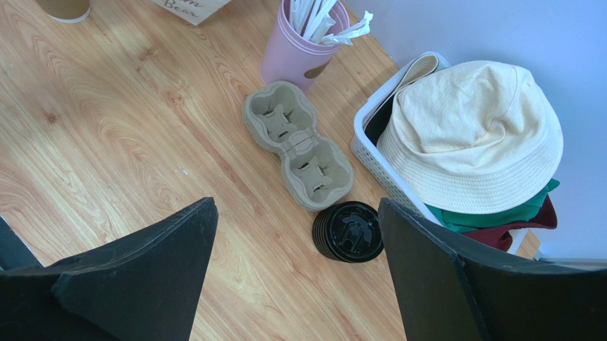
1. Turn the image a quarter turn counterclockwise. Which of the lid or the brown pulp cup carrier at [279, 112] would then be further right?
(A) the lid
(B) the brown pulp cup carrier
(A) the lid
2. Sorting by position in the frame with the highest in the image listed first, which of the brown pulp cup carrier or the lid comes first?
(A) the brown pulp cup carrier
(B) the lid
(A) the brown pulp cup carrier
